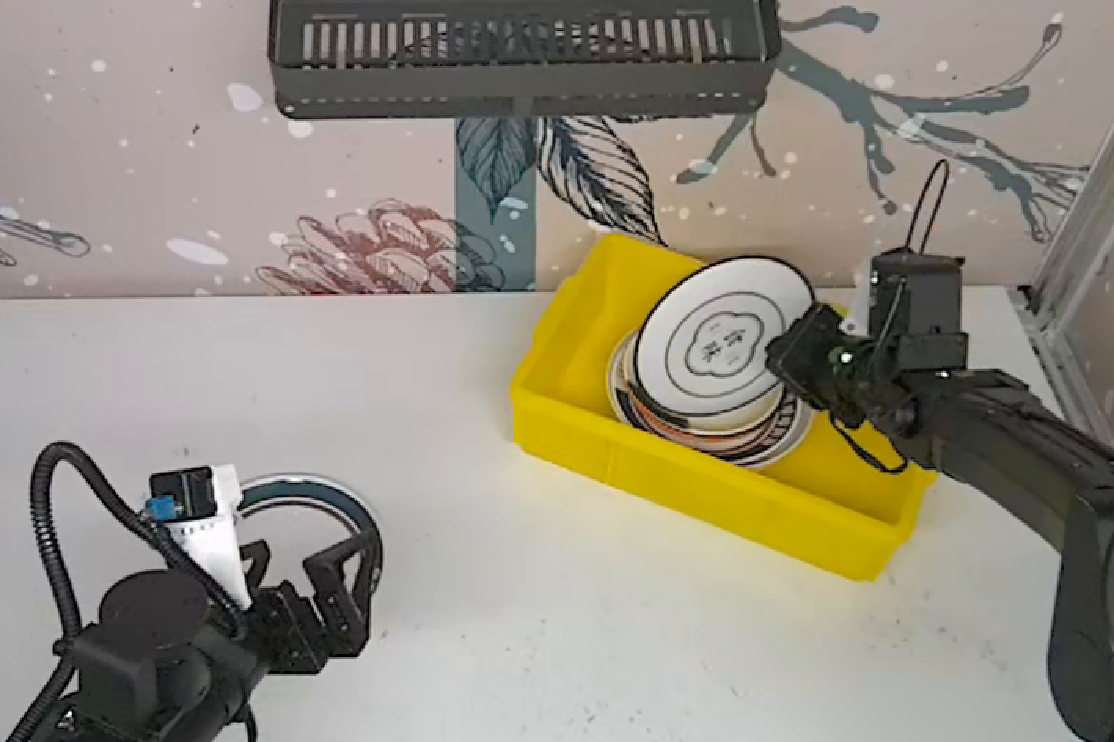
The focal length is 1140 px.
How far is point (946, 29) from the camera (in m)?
1.06
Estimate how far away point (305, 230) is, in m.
1.24
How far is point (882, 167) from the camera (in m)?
1.18
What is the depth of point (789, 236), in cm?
120.0
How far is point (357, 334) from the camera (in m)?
1.27
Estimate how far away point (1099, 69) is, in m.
1.08
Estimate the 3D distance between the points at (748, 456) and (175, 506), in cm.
57.6
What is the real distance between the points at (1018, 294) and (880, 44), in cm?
38.2
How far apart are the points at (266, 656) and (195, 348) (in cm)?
60.2
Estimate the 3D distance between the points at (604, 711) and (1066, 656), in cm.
41.9
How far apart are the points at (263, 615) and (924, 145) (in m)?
0.85
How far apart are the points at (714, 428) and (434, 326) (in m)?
0.36
